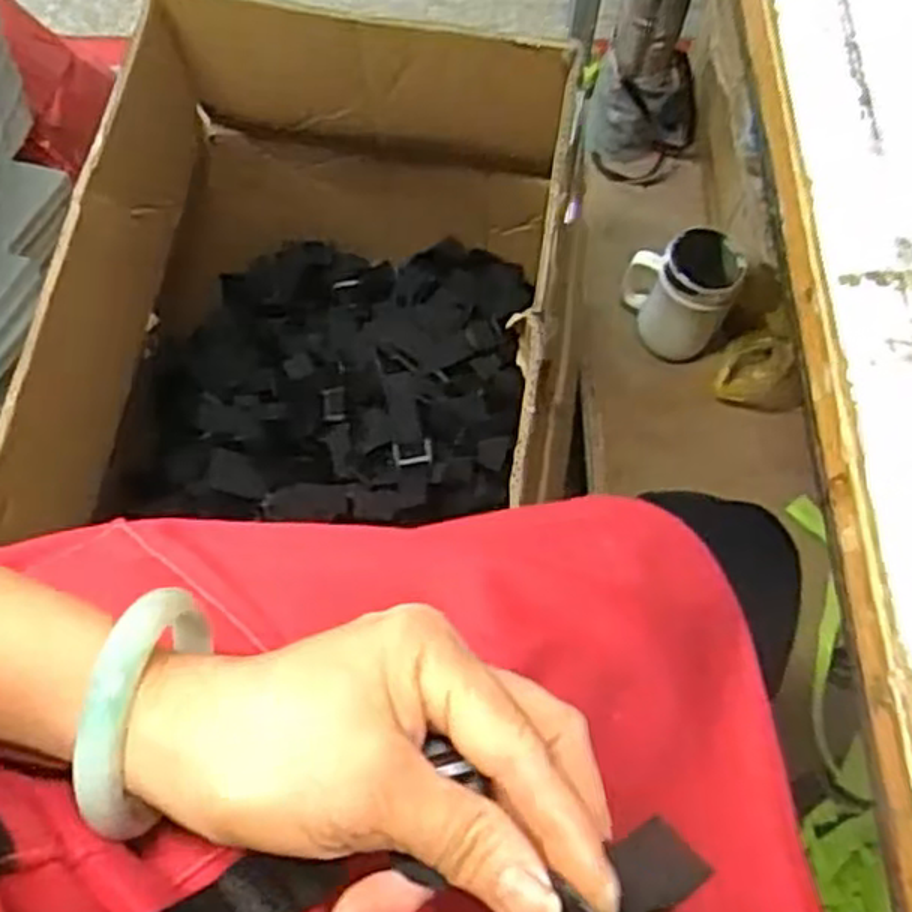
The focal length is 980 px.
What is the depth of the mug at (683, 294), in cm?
98.4
